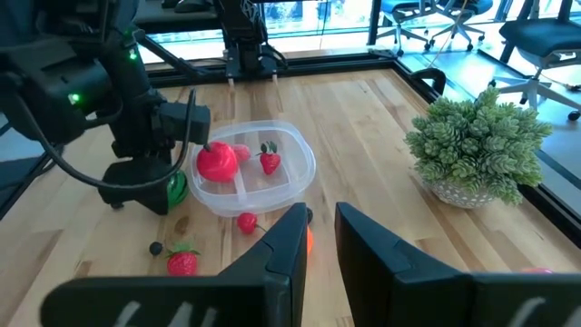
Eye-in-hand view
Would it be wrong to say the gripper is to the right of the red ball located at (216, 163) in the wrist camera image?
No

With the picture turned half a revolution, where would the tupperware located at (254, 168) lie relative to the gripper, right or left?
Right

